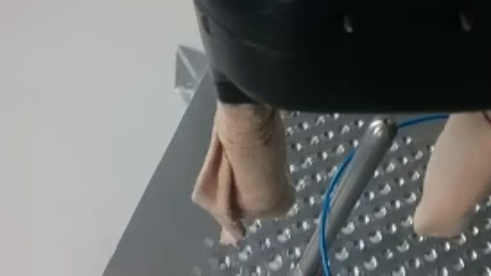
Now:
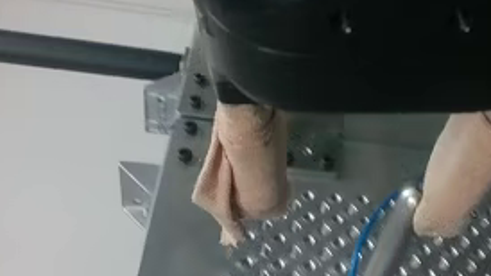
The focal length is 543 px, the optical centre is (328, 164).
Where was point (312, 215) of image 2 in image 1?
[331, 133]
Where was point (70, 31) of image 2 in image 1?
out of view
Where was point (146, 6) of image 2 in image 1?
out of view
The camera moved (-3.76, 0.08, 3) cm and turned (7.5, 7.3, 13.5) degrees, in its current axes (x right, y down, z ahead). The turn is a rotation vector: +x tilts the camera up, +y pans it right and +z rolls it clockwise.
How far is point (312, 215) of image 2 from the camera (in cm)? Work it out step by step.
Match in image 1: (331, 133)
Lens distortion: small
Corrected for the turn = (331, 133) rotated by (-7.5, -7.3, -13.5) degrees = (263, 212)
Shift in x = 263 − 312 = -49 px
Pixels from centre = 263 − 328 = -65 px
Depth = (focal length × move right − pixels from centre × move ahead) / shift = (543 × (-3.76) − (-65) × 3) / (-49) = (-2041.68 − (-195)) / (-49) = -1846.68 / (-49) = 37.7 cm
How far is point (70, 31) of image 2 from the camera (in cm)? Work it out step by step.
Match in image 1: out of view, so can't triangulate
Depth by eye ≈ 145.4 cm
